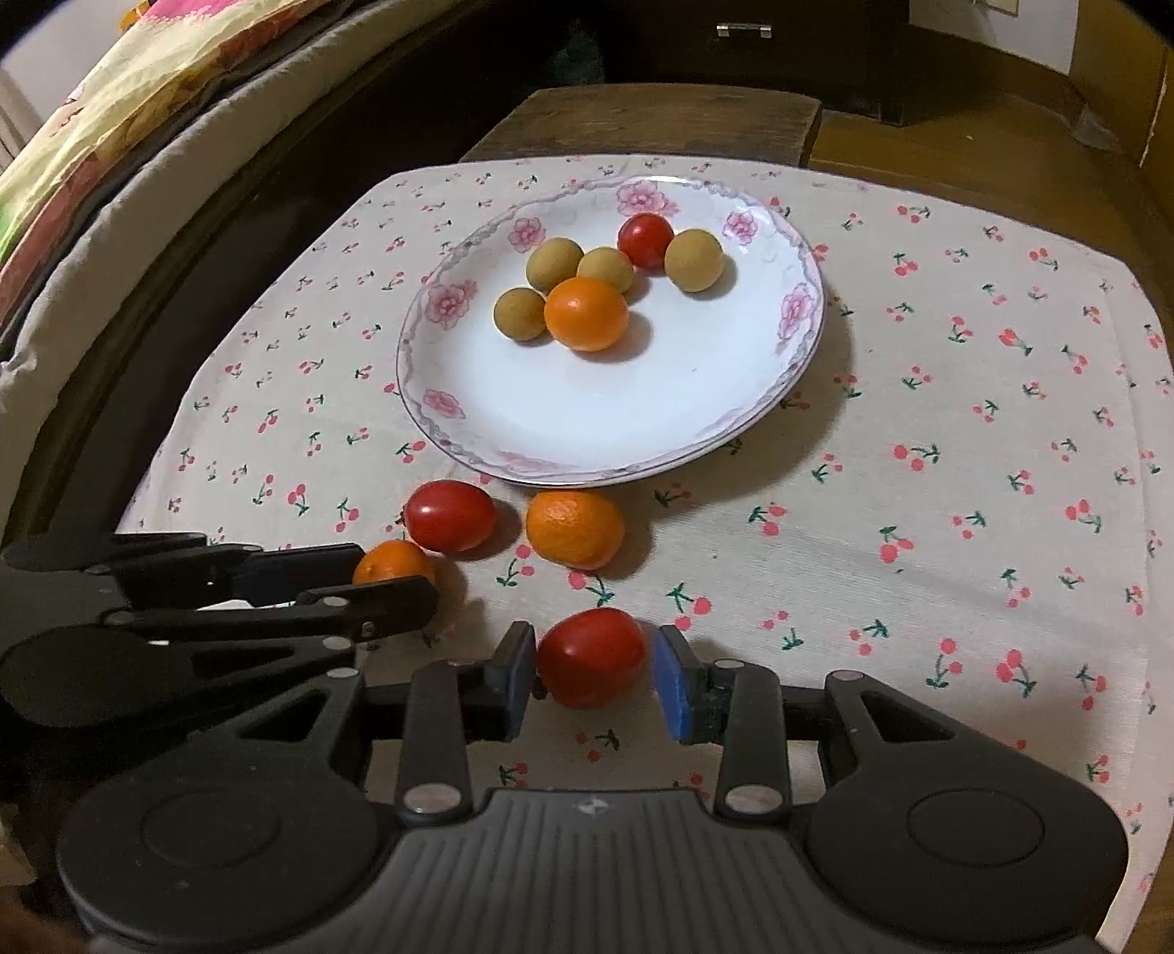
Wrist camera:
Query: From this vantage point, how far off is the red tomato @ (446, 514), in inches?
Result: 7.9
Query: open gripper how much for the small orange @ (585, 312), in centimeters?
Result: 3.6
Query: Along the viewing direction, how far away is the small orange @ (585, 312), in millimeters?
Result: 215
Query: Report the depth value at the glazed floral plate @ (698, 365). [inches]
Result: 8.7
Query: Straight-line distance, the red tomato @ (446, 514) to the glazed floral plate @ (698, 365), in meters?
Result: 0.118
